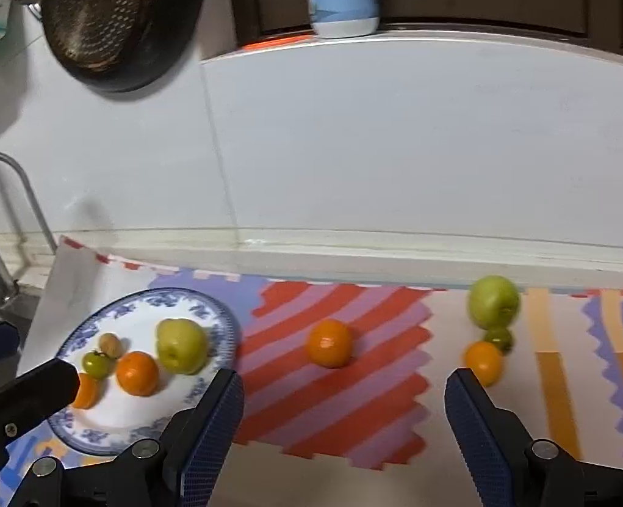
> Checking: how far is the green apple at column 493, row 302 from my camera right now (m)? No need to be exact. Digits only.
0.29
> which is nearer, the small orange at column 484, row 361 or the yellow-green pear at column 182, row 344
small orange
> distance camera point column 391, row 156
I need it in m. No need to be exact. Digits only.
0.32
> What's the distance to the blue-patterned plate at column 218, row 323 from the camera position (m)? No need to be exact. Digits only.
0.36
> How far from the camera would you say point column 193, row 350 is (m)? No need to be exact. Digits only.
0.30
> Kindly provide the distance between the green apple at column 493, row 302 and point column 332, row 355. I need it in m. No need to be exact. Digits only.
0.15
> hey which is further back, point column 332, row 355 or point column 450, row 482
point column 332, row 355
